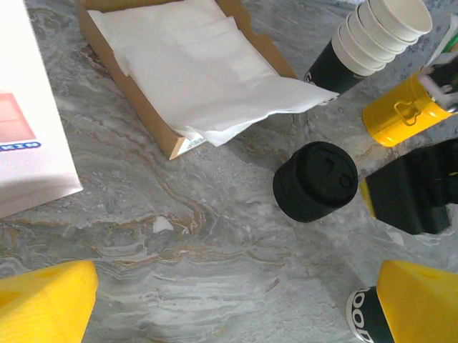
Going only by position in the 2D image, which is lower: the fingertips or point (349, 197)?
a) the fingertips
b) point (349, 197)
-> a) the fingertips
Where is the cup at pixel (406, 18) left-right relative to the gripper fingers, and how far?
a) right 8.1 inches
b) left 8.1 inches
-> a) right 8.1 inches
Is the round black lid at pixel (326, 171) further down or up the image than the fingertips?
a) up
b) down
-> a) up
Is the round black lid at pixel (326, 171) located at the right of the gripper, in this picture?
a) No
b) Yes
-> b) Yes
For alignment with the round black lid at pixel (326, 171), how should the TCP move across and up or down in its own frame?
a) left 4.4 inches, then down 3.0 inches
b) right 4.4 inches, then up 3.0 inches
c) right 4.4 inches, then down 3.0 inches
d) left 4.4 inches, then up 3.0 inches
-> c) right 4.4 inches, then down 3.0 inches
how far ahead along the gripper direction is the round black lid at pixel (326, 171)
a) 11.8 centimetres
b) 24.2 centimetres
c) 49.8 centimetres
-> b) 24.2 centimetres
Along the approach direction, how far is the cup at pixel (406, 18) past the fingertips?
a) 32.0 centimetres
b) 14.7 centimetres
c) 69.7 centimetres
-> a) 32.0 centimetres
